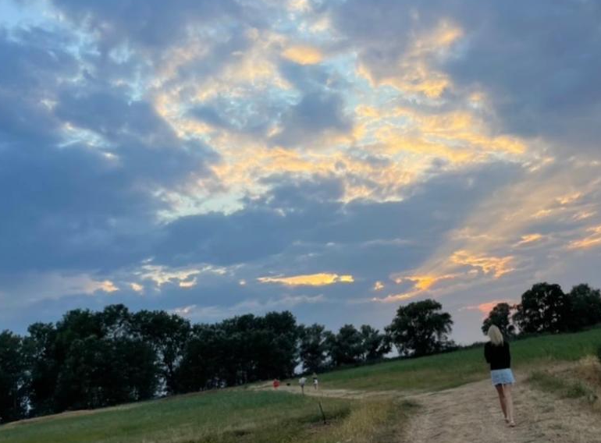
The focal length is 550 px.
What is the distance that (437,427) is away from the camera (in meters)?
14.1

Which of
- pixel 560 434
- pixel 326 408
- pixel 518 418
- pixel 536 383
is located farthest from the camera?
pixel 326 408

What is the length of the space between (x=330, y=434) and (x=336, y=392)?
28319mm

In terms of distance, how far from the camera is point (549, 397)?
49.2ft

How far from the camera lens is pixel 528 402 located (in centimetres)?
1481

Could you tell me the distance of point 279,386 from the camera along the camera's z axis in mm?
76345

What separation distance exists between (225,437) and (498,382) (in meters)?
11.3

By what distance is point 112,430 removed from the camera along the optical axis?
1229 inches

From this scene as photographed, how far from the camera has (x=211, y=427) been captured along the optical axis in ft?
74.8

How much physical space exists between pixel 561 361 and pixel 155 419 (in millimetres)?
25539

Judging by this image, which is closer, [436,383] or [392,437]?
[392,437]

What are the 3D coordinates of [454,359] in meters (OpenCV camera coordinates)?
(16.78, 15.10, 57.61)

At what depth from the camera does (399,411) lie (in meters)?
18.6

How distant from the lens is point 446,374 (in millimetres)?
37730

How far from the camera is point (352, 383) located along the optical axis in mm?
52553

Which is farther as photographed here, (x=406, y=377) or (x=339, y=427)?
(x=406, y=377)

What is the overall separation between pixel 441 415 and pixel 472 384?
11.5 meters

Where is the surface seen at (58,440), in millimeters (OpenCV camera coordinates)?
(-12473, 11526, 29653)

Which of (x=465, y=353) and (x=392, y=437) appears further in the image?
(x=465, y=353)

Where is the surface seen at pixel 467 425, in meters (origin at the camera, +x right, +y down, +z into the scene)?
(4.17, 5.12, 13.08)

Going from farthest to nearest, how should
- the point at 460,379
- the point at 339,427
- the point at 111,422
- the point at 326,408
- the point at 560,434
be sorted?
the point at 111,422 > the point at 460,379 > the point at 326,408 > the point at 339,427 > the point at 560,434

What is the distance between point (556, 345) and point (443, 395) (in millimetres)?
20395

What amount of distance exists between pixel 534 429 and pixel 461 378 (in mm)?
22370
